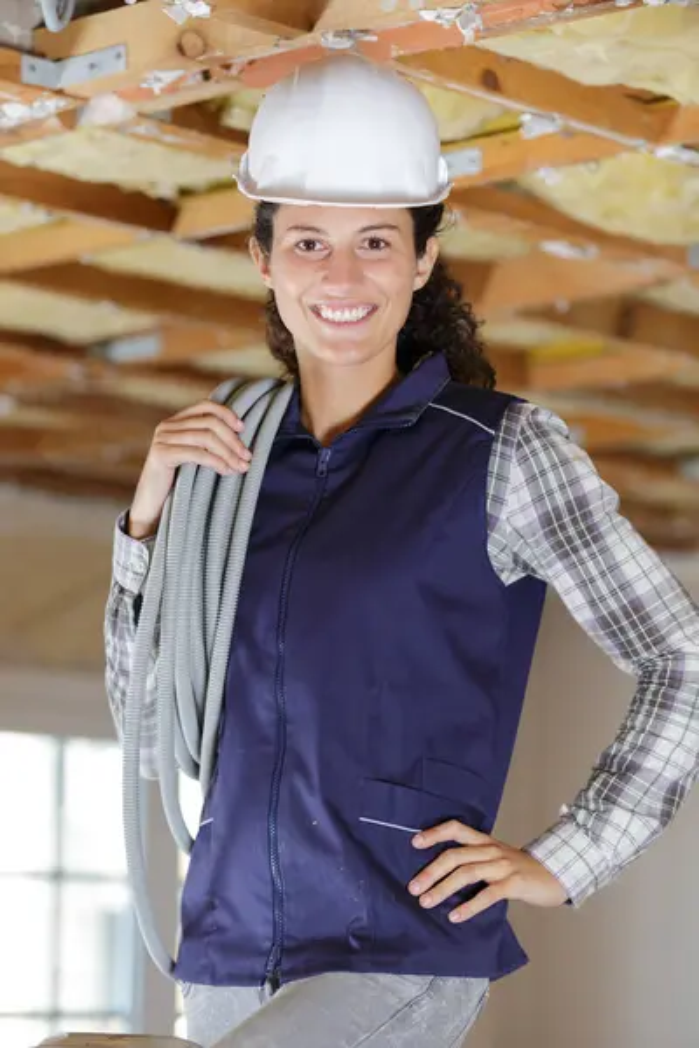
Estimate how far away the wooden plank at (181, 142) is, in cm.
493.7
